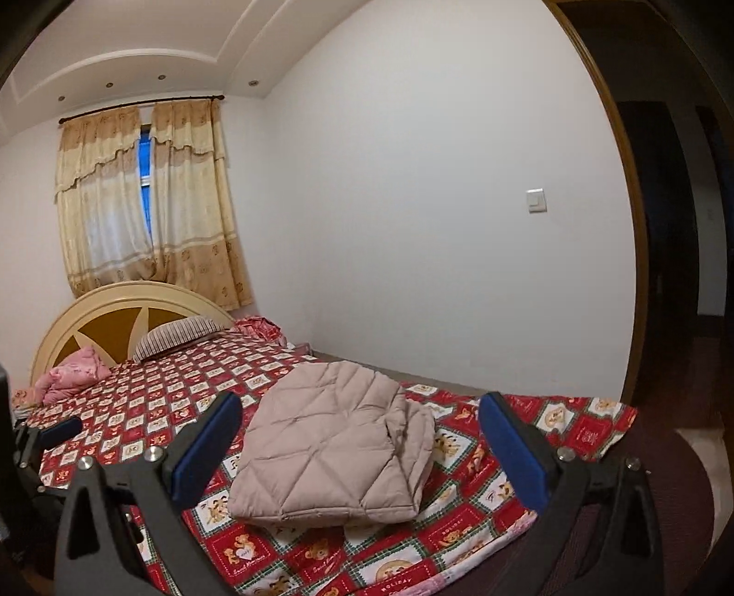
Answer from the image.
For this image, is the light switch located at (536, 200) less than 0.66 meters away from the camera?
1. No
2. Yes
1
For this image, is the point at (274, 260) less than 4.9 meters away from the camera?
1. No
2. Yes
2
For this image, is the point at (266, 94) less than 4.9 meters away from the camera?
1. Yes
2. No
1
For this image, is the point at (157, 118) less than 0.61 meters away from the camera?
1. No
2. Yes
1
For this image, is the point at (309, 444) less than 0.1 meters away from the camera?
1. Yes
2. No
2
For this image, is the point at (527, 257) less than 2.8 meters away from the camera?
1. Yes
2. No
1
